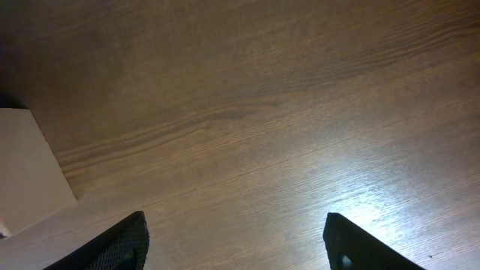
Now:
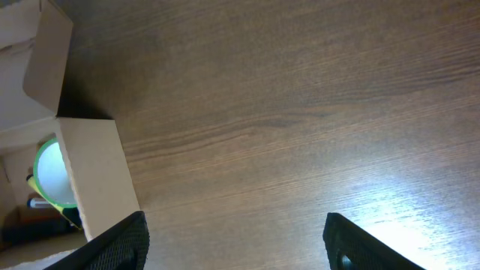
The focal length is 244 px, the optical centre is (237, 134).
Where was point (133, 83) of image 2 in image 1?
[75, 84]
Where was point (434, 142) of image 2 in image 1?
[379, 122]
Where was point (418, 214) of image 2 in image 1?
[369, 189]
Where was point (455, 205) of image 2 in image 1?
[400, 178]
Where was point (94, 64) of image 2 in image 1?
[27, 64]
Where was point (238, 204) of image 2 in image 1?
[201, 200]
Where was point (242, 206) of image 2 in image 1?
[205, 201]
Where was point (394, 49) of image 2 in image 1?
[338, 35]
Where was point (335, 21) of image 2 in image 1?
[281, 10]
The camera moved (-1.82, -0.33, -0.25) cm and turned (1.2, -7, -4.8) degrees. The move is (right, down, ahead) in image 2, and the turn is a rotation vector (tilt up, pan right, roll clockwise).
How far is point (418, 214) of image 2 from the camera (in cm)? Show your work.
Same point in image 1: (369, 189)
Lens distortion: small
Corrected for the turn = (369, 189) rotated by (-1.2, 7, 4.8) degrees = (405, 212)
Parallax in x = 405 - 418 = -13 px
Pixels from centre = 405 - 237 = 168 px
Depth = (focal length * move right - pixels from centre * move ahead) / parallax = (244 * (-1.82) - 168 * (-0.25)) / (-13) = (-444.08 - (-42)) / (-13) = -402.08 / (-13) = 30.9 cm
